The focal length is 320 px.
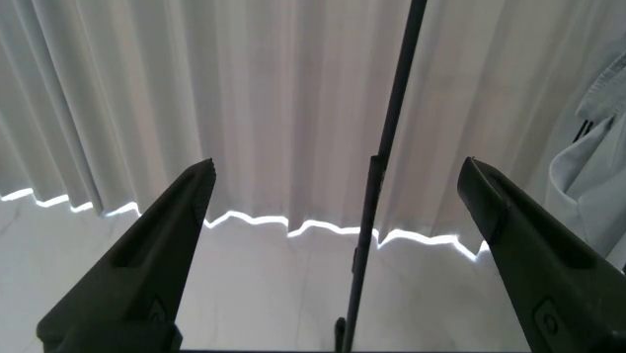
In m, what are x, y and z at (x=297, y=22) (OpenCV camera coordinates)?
(-0.052, -0.531, 1.104)

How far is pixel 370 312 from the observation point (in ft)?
3.827

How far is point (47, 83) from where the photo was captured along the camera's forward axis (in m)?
1.217

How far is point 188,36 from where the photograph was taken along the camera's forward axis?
113.2 centimetres

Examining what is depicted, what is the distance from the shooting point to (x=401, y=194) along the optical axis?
1421 millimetres

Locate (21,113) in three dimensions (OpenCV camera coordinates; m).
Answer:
(-1.233, -0.267, 1.339)

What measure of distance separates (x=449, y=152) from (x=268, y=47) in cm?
81.0

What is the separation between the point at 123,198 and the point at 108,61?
646 mm

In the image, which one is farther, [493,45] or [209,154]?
[209,154]

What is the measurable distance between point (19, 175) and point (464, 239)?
213.0cm

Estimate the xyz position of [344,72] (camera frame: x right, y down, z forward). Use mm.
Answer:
(116, -384, 1191)

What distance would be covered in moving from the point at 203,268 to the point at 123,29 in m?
0.945

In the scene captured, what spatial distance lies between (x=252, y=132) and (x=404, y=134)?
2.031ft

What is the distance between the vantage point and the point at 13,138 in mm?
1406

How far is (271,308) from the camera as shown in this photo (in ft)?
3.812

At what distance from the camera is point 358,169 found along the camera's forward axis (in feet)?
4.538

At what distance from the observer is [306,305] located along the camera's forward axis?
3.881ft

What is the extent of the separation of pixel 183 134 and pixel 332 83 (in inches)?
25.89

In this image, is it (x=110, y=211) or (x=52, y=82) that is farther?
(x=110, y=211)

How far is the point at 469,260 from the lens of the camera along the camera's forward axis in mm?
1421
